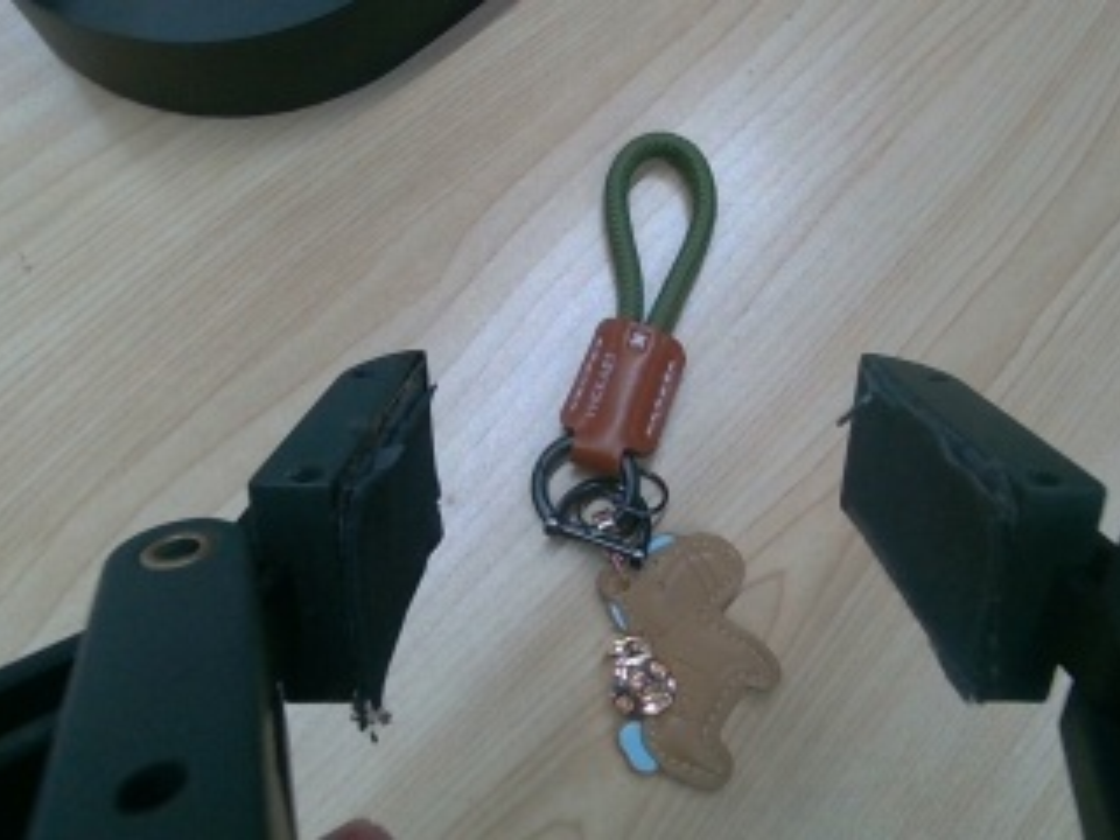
Query: Planning a pinch grasp on the brown leather tag at column 624, row 393: how wide is it?
(A) 24 mm
(B) 46 mm
(C) 13 mm
(D) 7 mm
Result: A
Query: I need the length of the brown leather tag at column 624, row 393.
(A) 124 mm
(B) 40 mm
(C) 71 mm
(D) 218 mm
Result: B
Query: How far is the tan gingerbread-man charm from me, looking through this camera?
(A) 101 mm
(B) 182 mm
Result: B
Query: Tell me the distance between the brown leather tag at column 624, row 393 and the tan gingerbread-man charm at column 691, row 656.
(A) 66 mm
(B) 31 mm
Result: A
